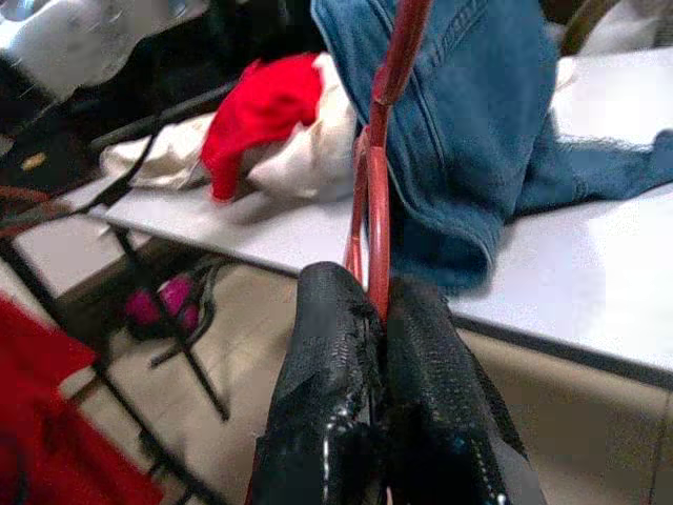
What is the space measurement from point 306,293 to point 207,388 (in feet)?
3.749

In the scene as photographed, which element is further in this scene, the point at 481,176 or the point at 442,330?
the point at 481,176

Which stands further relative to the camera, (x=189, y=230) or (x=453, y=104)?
(x=189, y=230)

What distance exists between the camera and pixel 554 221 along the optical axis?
34.7 cm

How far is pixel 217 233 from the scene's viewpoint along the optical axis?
0.478 metres

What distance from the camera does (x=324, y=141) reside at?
0.444 meters

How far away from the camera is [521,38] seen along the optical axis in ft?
0.961

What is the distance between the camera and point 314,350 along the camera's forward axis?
0.212 feet

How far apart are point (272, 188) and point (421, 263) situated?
9.56 inches

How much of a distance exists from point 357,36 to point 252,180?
29.5 cm

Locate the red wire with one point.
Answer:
[376,230]

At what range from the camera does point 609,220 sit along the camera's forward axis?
1.091ft

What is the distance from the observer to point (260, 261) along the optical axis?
0.406 m

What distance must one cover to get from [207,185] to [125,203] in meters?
0.154

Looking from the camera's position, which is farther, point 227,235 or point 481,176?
point 227,235

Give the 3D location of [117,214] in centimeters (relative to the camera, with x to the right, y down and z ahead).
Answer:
(-33.1, -5.3, 63.8)

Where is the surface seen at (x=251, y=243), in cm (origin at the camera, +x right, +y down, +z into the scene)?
(-8.7, -0.6, 43.5)

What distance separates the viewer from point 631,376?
9.11 inches
